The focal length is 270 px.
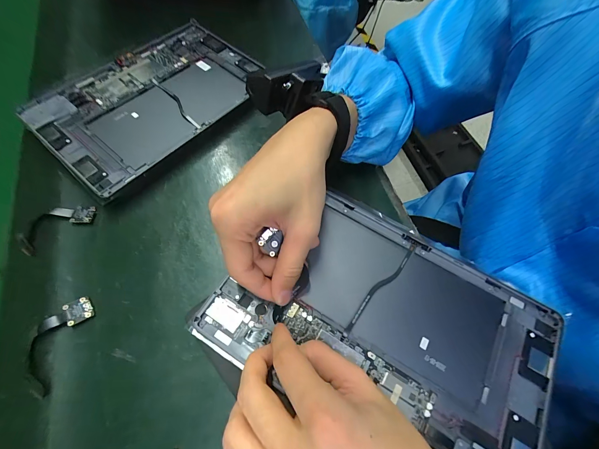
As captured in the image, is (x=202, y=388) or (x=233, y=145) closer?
(x=202, y=388)

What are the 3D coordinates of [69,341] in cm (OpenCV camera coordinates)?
(-18.9, 9.7, 22.0)

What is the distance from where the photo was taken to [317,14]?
64.7cm

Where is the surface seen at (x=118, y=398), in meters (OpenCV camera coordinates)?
(-0.141, 0.136, 0.208)

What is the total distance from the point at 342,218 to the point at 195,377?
7.38 inches

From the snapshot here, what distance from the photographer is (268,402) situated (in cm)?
14.7

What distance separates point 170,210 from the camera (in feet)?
0.92

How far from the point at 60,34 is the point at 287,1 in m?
0.44

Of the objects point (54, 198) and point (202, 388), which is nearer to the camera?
point (202, 388)

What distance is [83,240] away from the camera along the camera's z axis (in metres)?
0.26

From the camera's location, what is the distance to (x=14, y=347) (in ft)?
0.69

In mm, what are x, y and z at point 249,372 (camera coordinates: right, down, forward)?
(-31, 92, 167)

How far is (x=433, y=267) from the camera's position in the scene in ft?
0.81

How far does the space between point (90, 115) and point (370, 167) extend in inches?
13.04

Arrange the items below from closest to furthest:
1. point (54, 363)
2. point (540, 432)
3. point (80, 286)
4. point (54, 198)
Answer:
1. point (540, 432)
2. point (54, 363)
3. point (80, 286)
4. point (54, 198)

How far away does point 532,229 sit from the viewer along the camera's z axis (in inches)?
9.83

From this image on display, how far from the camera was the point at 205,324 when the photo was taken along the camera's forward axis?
215mm

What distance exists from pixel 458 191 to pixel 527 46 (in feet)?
0.77

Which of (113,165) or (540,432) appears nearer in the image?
(540,432)

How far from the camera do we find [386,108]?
261 millimetres

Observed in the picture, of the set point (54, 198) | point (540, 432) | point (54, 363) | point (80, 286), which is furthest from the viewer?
point (54, 198)

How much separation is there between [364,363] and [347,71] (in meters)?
0.26

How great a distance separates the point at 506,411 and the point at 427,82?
29.6 cm
